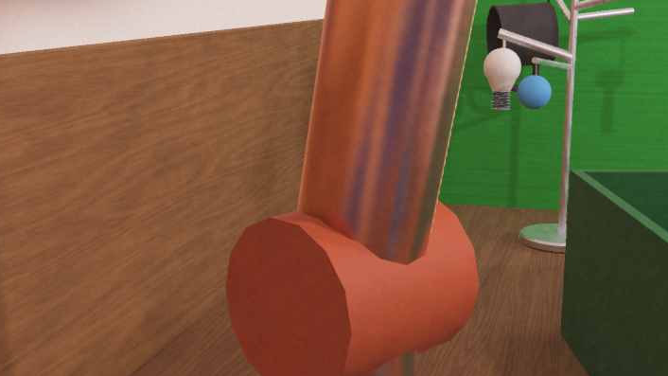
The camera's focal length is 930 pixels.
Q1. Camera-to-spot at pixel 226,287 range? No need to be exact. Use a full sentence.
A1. The spot at pixel 226,287 appears at a camera distance of 0.50 metres.

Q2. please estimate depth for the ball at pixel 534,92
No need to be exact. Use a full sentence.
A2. In this image, the depth of the ball at pixel 534,92 is roughly 1.07 metres.

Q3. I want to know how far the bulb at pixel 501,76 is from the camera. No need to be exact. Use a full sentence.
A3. The distance between the lens and the bulb at pixel 501,76 is 1.22 metres.

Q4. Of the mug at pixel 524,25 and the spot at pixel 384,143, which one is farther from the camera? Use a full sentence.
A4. Checking the spot at pixel 384,143 against the mug at pixel 524,25, the farther from the camera turns out to be the mug at pixel 524,25.

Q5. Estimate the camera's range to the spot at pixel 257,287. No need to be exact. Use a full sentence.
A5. The image puts the spot at pixel 257,287 at a depth of 0.48 metres.

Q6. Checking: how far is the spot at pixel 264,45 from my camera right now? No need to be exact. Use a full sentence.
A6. The spot at pixel 264,45 appears at a camera distance of 1.13 metres.

